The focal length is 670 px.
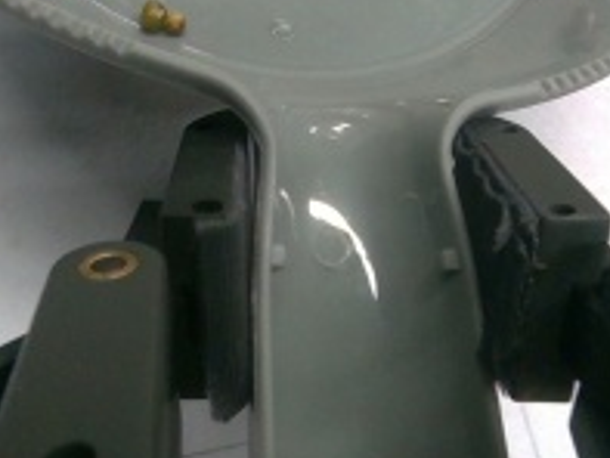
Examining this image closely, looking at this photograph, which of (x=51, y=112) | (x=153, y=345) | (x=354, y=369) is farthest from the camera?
(x=51, y=112)

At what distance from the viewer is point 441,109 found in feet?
0.322

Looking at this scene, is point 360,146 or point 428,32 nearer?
point 360,146

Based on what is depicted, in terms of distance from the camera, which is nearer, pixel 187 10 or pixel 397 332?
pixel 397 332

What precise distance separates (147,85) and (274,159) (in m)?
0.061

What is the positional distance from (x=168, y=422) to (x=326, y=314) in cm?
3.1

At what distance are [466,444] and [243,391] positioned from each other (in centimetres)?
2.8

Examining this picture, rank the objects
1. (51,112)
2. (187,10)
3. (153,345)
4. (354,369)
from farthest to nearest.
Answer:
(51,112), (187,10), (354,369), (153,345)

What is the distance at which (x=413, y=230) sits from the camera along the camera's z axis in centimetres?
9.3

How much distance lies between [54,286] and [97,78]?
3.09 inches

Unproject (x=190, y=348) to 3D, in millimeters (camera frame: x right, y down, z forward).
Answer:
(-14, 14, 82)

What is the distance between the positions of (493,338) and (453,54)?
58 mm

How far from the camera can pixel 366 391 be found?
0.083 m

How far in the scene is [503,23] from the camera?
0.125 metres

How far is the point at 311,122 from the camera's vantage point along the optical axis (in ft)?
0.319

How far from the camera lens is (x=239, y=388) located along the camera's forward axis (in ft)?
0.271

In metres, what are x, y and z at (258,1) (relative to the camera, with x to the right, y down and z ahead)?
(-0.008, -0.040, 0.117)

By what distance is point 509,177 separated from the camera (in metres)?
0.085

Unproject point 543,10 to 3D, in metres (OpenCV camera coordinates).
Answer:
(0.043, -0.040, 0.122)

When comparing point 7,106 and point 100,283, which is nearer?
point 100,283

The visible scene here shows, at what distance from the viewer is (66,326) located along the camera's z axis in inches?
2.57

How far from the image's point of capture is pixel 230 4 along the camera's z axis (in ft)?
0.378
